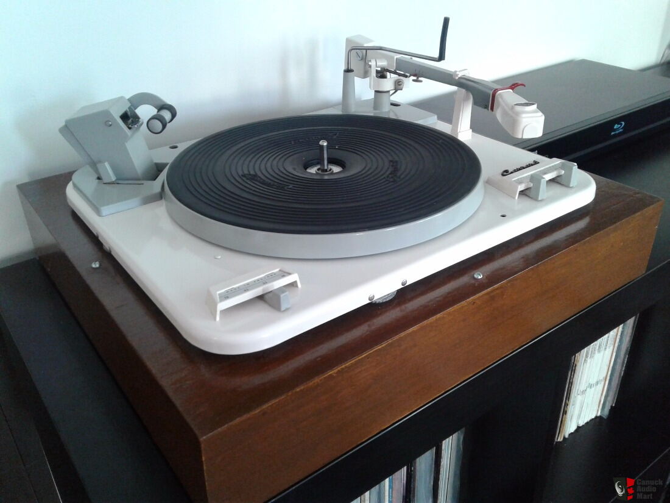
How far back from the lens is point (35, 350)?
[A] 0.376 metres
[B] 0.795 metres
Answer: [B]
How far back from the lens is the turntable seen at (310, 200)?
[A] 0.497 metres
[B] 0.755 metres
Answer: [B]
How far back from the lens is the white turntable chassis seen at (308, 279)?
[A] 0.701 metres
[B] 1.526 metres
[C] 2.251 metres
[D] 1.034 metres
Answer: [A]
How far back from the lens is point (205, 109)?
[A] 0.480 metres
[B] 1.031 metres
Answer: [B]
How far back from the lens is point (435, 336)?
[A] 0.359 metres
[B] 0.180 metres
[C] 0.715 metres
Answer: [C]
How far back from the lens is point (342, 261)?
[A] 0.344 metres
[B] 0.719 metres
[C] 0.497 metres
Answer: [B]
